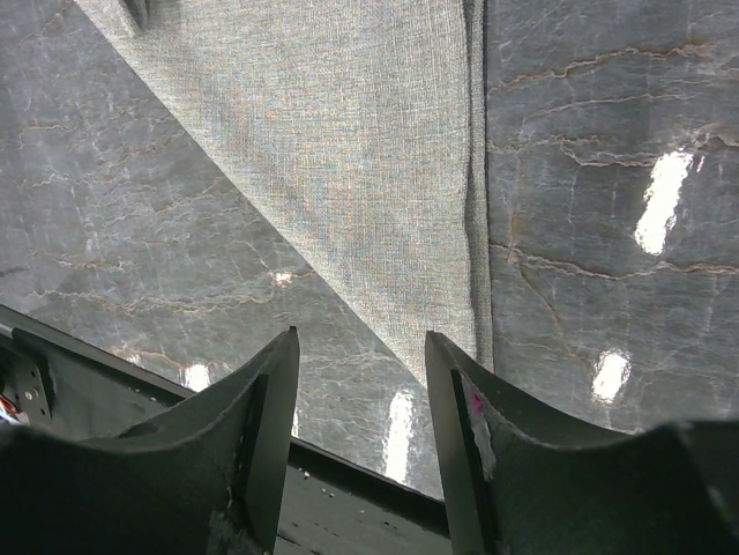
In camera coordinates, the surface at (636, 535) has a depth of 4 cm.
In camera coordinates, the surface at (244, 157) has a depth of 22 cm.
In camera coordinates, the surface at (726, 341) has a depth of 15 cm.
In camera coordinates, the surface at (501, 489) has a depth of 7 cm.
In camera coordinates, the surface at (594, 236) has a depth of 16 cm.
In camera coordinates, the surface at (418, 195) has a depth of 18 cm.
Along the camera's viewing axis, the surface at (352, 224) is 20 cm out.
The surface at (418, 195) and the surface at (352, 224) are 3 cm apart.
